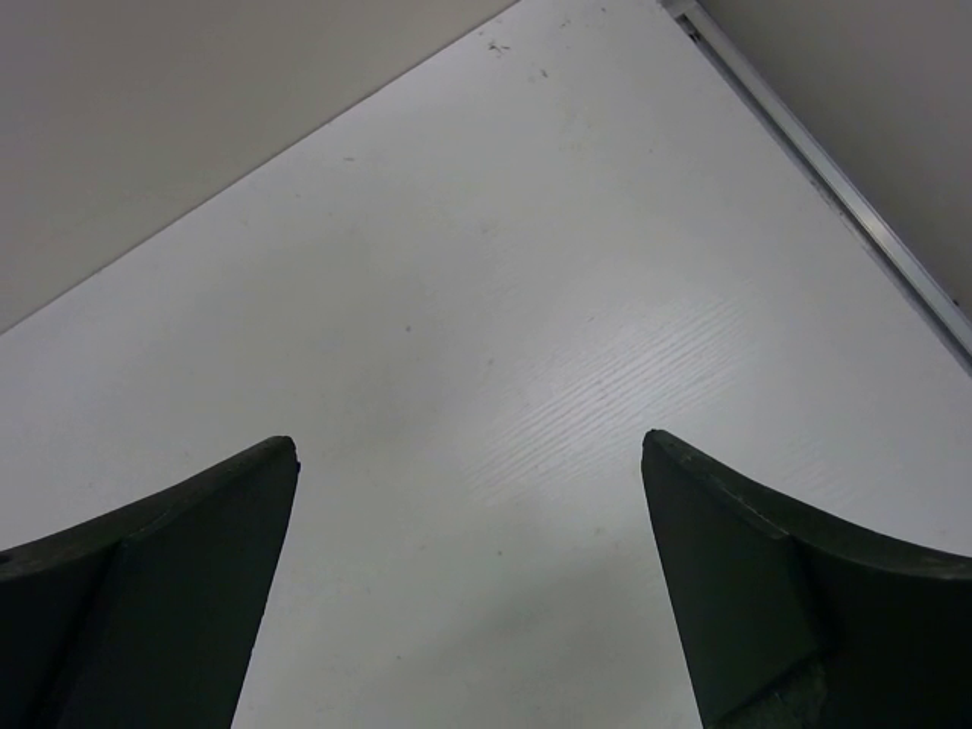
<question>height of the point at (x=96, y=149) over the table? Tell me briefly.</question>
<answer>Measured up from the table, the point at (x=96, y=149) is at 9.2 centimeters.</answer>
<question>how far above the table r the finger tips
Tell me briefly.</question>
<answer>The fingertips are 22.2 centimeters off the table.</answer>
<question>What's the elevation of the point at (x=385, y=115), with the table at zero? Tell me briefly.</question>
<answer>The point at (x=385, y=115) is 0.0 centimeters above the table.</answer>
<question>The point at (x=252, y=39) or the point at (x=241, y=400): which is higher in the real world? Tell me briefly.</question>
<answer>Of the point at (x=252, y=39) and the point at (x=241, y=400), the point at (x=252, y=39) is higher.</answer>
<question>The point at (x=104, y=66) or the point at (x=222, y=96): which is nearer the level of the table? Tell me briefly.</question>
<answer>Of the point at (x=104, y=66) and the point at (x=222, y=96), the point at (x=222, y=96) is lower.</answer>
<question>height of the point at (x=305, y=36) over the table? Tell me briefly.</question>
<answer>The point at (x=305, y=36) is 7.8 centimeters above the table.</answer>
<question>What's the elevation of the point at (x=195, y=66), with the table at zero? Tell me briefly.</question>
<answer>The point at (x=195, y=66) is 10.2 centimeters above the table.</answer>
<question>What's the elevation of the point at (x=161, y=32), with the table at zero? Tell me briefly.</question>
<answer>Relative to the table, the height of the point at (x=161, y=32) is 13.0 centimeters.</answer>
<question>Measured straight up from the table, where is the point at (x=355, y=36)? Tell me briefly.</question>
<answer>Measured up from the table, the point at (x=355, y=36) is at 5.8 centimeters.</answer>
